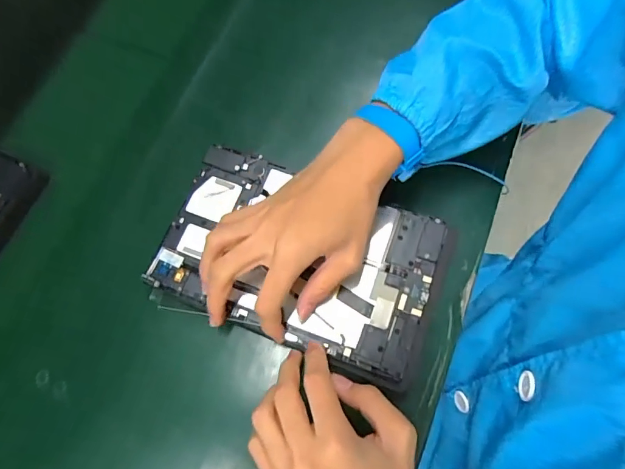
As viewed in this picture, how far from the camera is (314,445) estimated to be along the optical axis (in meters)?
0.277

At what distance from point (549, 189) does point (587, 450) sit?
1.275m

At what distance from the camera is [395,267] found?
377 millimetres

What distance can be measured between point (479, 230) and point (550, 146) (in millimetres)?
1070

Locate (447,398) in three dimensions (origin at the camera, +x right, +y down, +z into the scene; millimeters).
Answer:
(136, 166, 425)

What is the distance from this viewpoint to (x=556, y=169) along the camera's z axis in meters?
1.303

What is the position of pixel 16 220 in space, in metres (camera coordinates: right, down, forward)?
(-0.287, -0.014, 0.407)

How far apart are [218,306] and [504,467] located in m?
0.259

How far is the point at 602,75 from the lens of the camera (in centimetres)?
31.6

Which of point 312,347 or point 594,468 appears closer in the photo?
point 594,468

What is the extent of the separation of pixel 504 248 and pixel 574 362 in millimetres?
1215

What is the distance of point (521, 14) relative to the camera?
34.0 centimetres

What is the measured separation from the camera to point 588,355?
235 mm

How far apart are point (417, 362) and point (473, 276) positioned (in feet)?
0.347

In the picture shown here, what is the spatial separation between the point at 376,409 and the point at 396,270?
0.120m

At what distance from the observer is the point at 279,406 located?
30.4 cm

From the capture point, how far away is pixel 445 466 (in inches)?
16.80

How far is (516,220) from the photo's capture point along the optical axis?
4.493ft

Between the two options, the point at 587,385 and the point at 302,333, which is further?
the point at 302,333

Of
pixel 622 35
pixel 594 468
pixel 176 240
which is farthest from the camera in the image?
pixel 176 240

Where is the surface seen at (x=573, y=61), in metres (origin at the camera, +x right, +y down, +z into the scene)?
(0.204, -0.135, 0.329)

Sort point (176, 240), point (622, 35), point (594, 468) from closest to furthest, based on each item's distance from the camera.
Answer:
point (594, 468), point (622, 35), point (176, 240)
